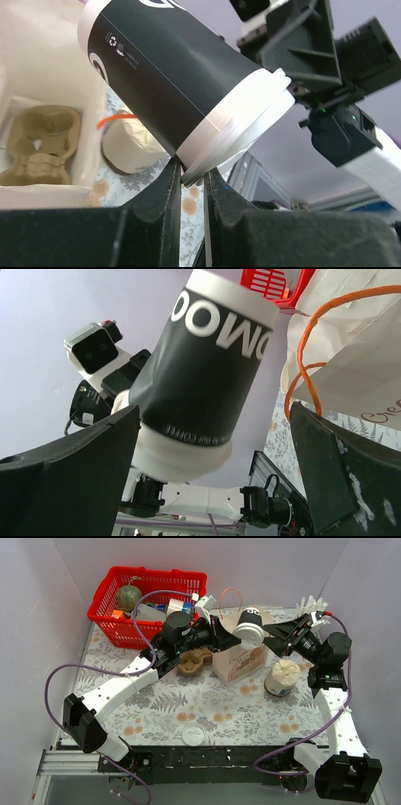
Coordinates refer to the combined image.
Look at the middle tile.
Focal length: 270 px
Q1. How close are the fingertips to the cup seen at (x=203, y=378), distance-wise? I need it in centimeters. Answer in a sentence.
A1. Distance from the claw tips to the cup seen at (x=203, y=378) is estimated at 1.9 cm.

